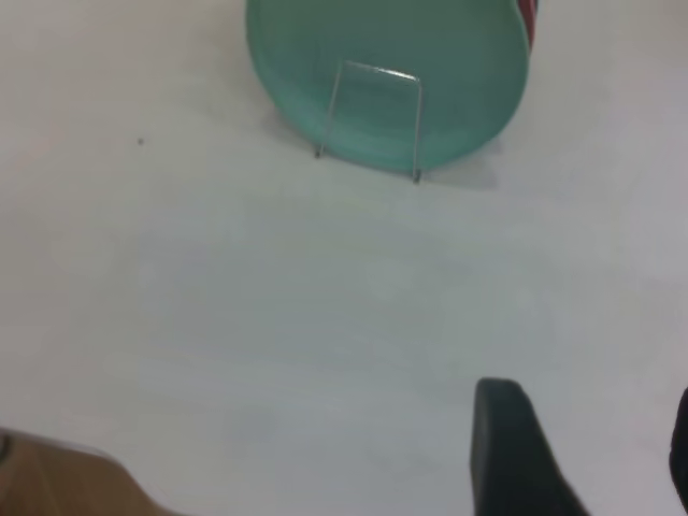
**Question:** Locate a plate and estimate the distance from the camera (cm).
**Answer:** <452, 44>, 49 centimetres

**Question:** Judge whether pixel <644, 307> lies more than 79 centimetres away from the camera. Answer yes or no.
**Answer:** no

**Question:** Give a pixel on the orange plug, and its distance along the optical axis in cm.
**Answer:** orange plug not visible

